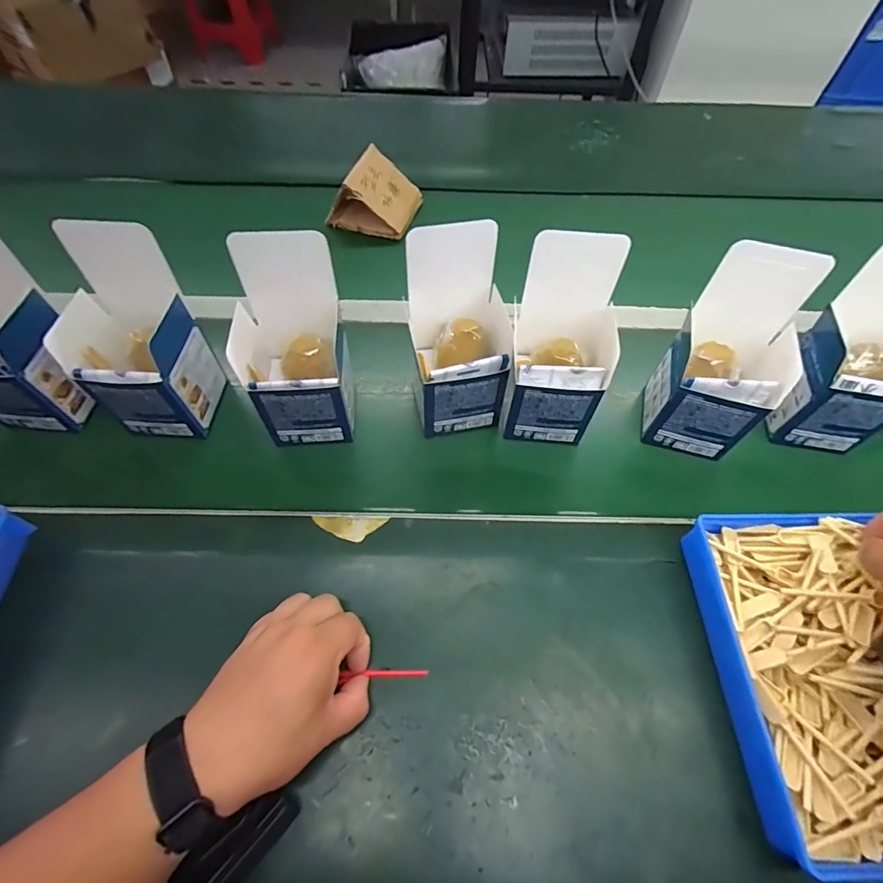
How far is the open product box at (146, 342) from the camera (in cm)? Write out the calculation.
Endpoints: (63, 219), (176, 437)
True span ≈ 22.8 cm
Span in pixels = √((176 - 63)² + (437 - 219)²) = 246 px
Focal length ≈ 450 px
Depth = focal length · true span / span in pixels = 450 · 22.8 / 246 = 41.7 cm
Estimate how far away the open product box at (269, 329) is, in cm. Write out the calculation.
Endpoints: (268, 231), (301, 444)
True span ≈ 20.0 cm
Span in pixels = √((301 - 268)² + (444 - 231)²) = 216 px
Depth = focal length · true span / span in pixels = 450 · 20.0 / 216 = 41.7 cm
